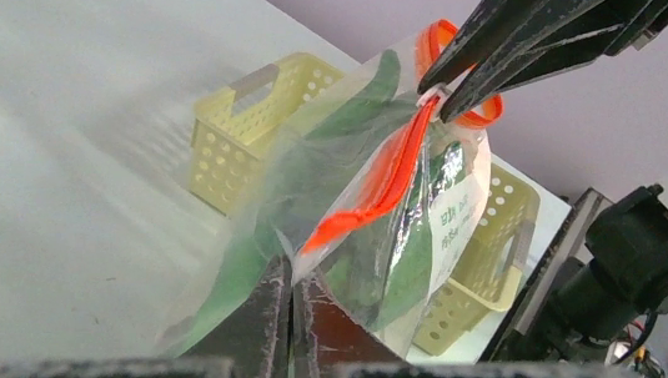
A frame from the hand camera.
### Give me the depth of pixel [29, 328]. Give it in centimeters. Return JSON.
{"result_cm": 33.2}

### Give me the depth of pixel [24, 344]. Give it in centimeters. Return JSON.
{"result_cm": 32.3}

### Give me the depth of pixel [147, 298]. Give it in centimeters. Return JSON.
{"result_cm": 38.4}

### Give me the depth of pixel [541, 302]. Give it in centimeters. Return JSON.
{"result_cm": 55.3}

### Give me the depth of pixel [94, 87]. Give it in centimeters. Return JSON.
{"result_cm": 54.6}

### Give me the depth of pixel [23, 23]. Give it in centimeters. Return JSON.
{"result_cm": 58.7}

